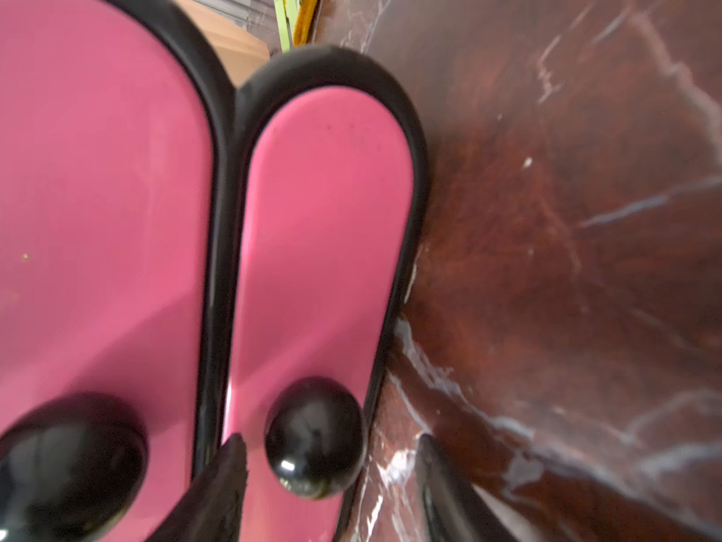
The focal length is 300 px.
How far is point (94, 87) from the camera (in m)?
0.060
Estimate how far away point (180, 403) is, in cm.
8.6
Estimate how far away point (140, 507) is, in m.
0.092
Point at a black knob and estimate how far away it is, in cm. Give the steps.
Position in the image: (315, 427)
Edge pixels: (266, 450), (364, 425)
Size in the image = sqrt((364 - 266)**2 + (450 - 425)**2) = 101 px
Real size ~ 2.9 cm
Distance from the camera = focal length * real size / size in the image = 300 * 2.9 / 101 = 8.6 cm
